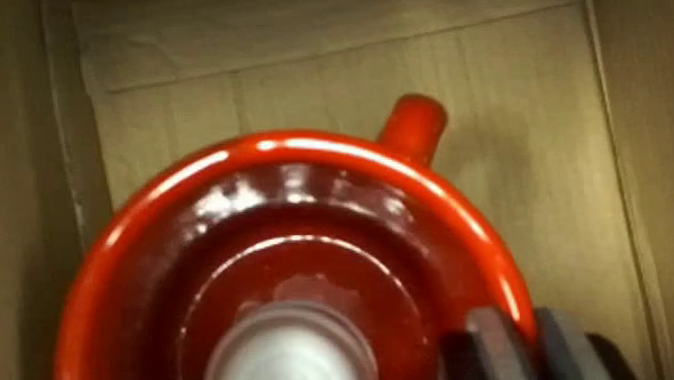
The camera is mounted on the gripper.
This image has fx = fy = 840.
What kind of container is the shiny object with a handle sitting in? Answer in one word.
Box
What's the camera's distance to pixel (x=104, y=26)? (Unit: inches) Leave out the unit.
9.9
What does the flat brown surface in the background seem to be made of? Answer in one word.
Cardboard
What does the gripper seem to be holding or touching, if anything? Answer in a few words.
The rim of a red cup
